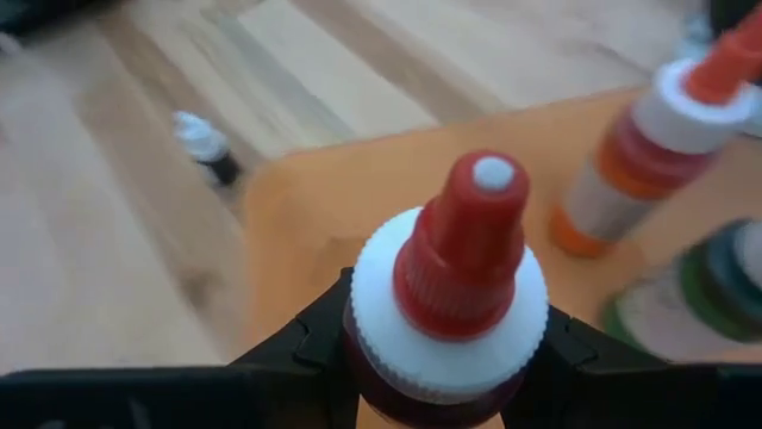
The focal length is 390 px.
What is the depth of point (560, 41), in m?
0.27
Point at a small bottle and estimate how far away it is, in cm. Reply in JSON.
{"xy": [668, 135], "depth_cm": 12.1}
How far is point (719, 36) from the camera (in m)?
0.18
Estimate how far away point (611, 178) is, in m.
0.15
